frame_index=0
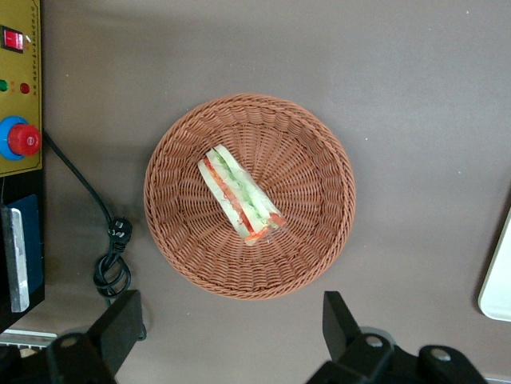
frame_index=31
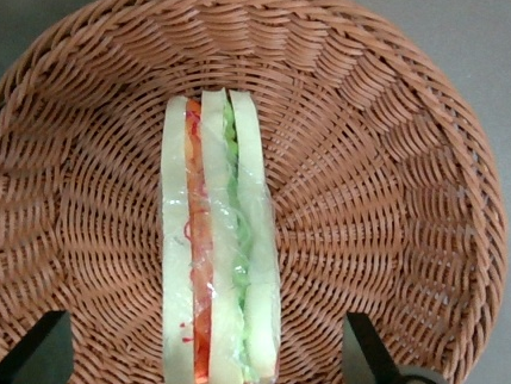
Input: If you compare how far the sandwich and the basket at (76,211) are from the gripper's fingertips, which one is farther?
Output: The basket.
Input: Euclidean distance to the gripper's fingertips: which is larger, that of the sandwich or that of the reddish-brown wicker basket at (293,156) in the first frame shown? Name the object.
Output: The reddish-brown wicker basket.
